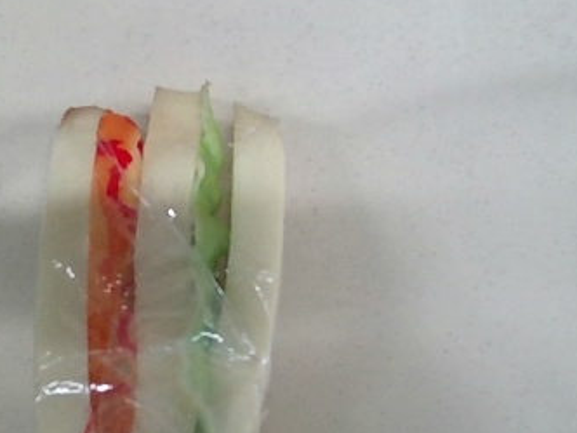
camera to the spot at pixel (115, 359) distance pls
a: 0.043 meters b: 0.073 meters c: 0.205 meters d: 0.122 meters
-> d
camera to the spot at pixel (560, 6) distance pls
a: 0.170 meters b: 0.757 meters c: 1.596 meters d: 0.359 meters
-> a
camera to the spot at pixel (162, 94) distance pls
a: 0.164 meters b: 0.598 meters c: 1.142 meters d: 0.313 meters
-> a
